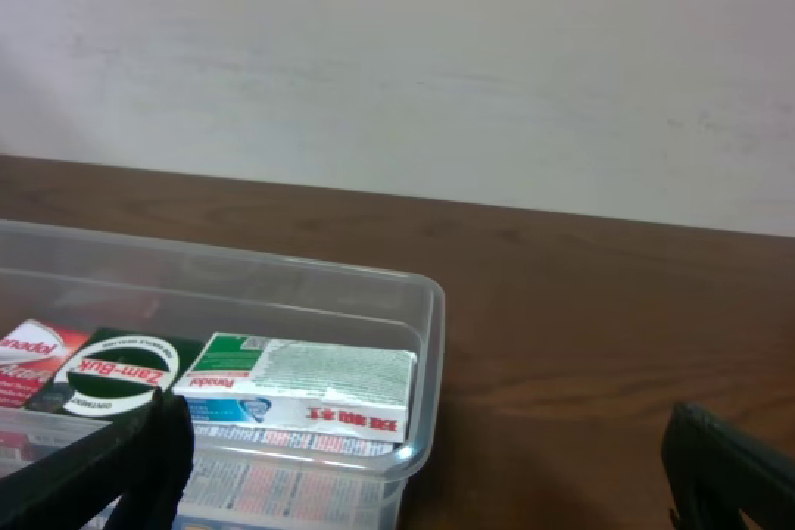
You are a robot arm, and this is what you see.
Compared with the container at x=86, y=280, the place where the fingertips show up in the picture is lower.
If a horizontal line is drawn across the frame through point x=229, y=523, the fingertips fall above it.
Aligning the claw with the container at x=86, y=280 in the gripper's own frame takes 8.3 in to the left and 2.4 in down.
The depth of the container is 11.5 in.
